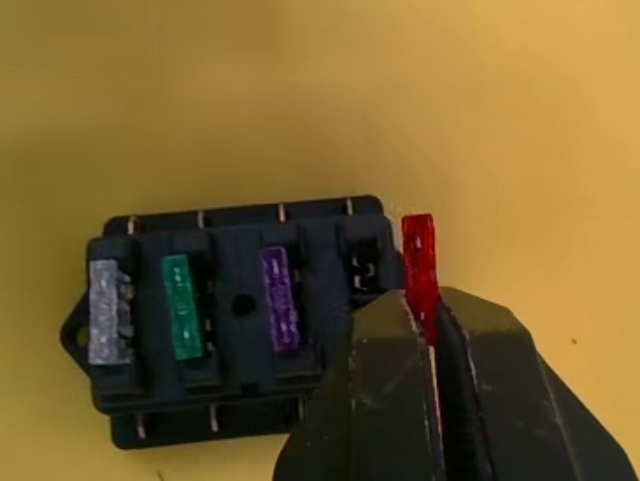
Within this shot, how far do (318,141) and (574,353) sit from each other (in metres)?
0.08

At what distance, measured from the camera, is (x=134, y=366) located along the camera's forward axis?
13.9 centimetres

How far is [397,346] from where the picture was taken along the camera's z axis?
74 mm

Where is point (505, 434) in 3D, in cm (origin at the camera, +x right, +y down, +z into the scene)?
(1.8, 1.9, 6.4)

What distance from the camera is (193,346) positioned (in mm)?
138

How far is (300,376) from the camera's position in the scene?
0.462ft

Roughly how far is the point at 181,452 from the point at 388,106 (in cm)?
9.8

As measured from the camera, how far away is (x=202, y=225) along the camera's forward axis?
0.16 meters

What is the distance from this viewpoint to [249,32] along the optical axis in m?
0.18

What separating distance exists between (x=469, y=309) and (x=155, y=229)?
3.55 inches

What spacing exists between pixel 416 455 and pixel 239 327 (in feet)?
0.28

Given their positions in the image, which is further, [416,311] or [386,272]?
[386,272]

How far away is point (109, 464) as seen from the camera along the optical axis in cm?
15.5

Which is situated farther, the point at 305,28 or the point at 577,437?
the point at 305,28

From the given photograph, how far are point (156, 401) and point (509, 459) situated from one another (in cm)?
9.4

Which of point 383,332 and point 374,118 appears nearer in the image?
point 383,332

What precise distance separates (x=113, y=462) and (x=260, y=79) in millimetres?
99

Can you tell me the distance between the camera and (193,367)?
0.14 meters

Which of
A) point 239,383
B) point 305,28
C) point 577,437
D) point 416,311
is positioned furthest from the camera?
point 305,28

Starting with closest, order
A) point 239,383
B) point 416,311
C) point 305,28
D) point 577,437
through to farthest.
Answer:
point 577,437 → point 416,311 → point 239,383 → point 305,28

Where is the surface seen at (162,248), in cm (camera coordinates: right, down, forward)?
(-3.4, 0.2, 14.8)

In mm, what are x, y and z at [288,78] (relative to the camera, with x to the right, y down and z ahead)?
(-8, -41, 176)

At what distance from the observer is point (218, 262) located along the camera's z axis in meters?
0.15
